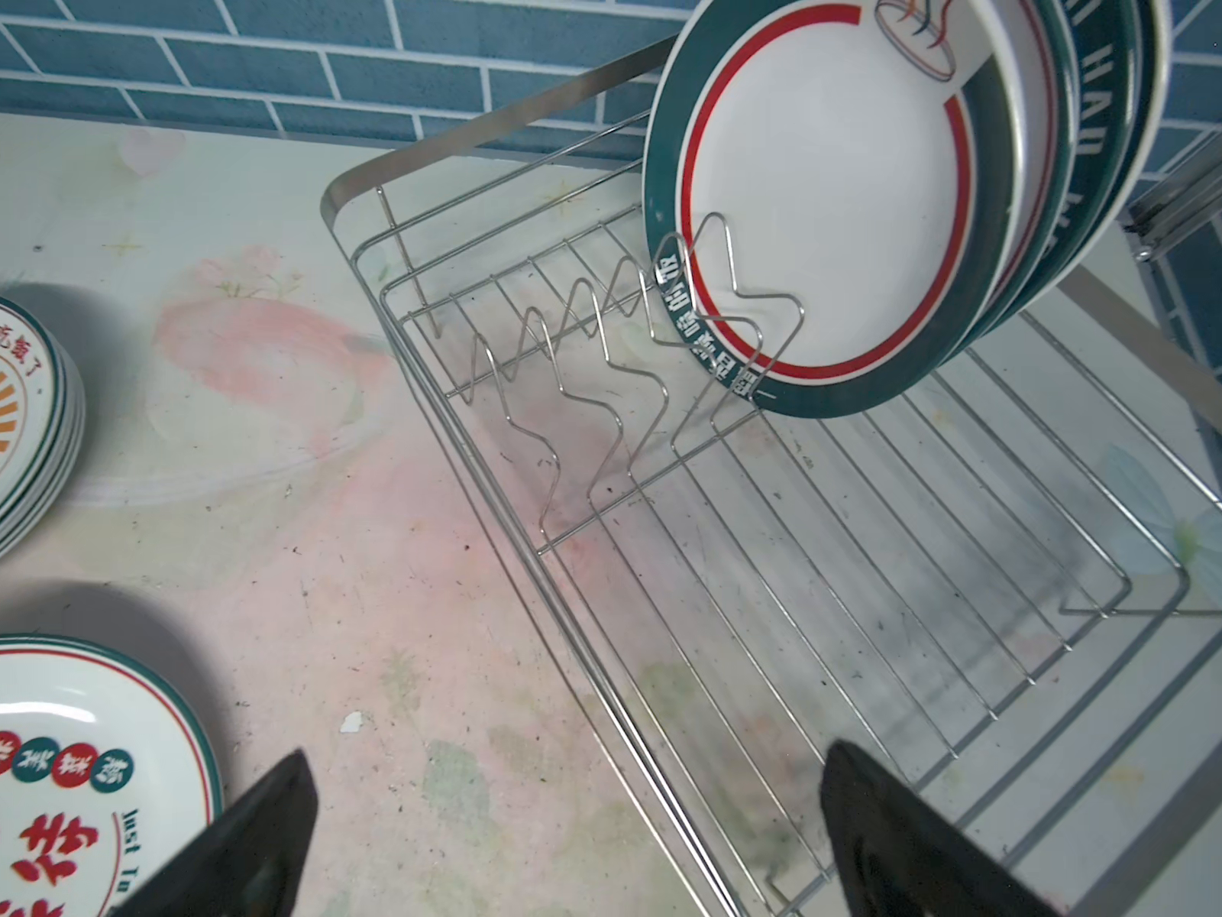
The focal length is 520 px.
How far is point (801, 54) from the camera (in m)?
0.233
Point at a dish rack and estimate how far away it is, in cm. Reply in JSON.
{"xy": [782, 584], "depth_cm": 31.2}
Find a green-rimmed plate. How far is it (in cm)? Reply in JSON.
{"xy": [833, 128], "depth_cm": 23.6}
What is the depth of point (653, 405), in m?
0.350
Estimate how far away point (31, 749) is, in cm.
27.0
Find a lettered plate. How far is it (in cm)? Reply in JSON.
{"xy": [18, 778], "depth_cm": 26.6}
